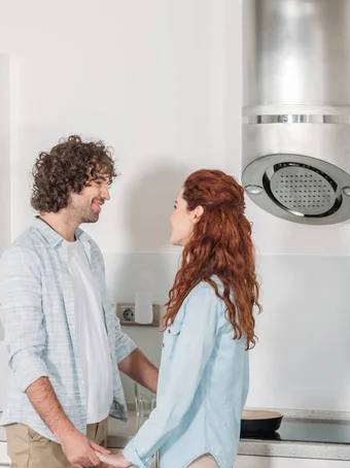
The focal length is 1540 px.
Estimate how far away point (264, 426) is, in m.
4.625
